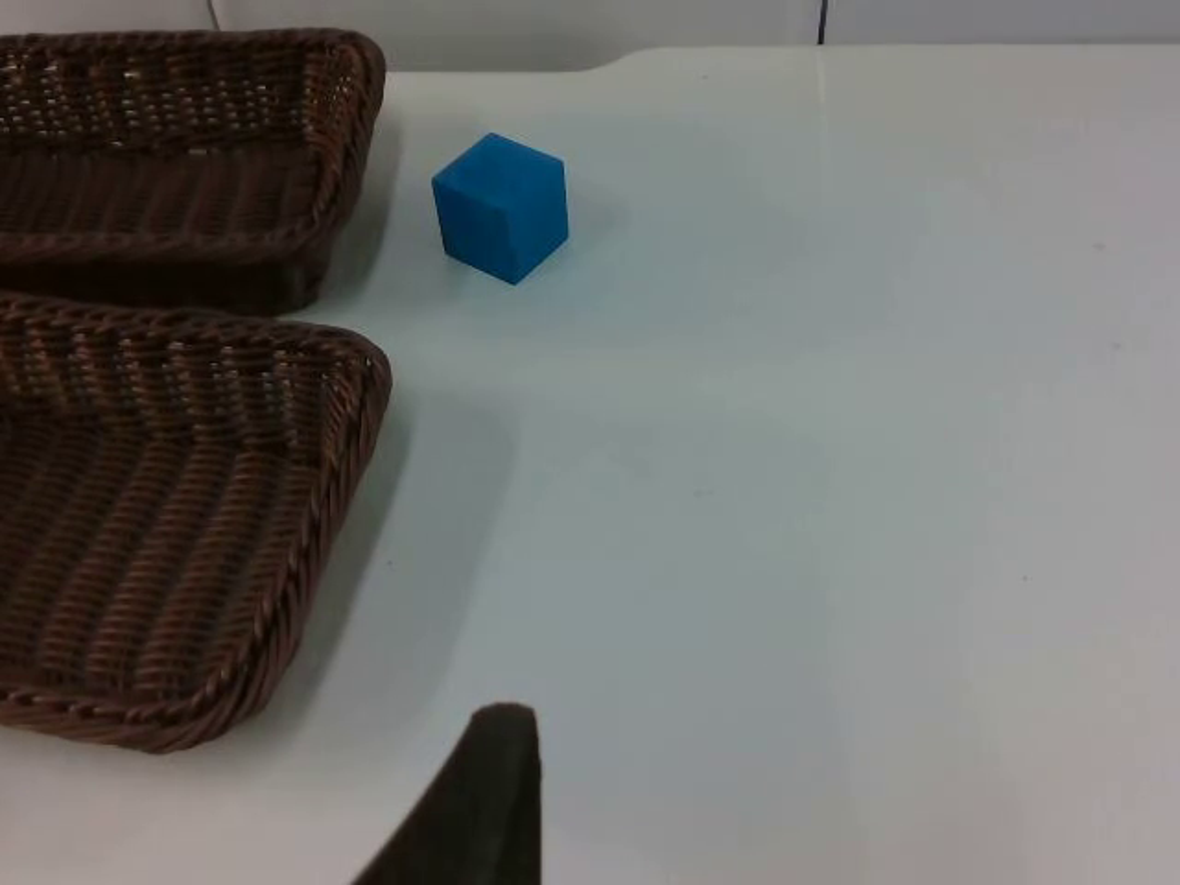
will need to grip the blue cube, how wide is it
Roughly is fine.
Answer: 0.08 m
